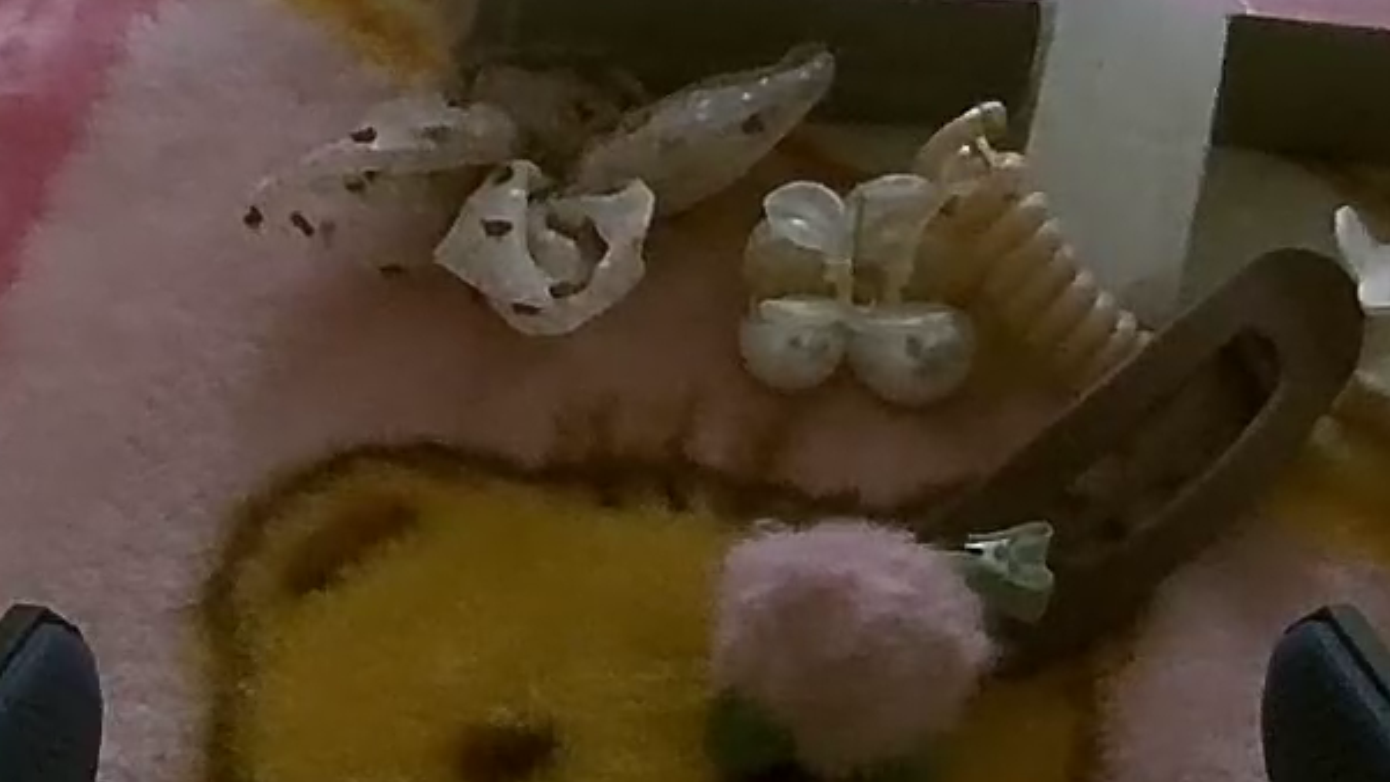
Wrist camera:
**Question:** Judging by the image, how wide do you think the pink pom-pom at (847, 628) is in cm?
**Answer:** 4.0 centimeters

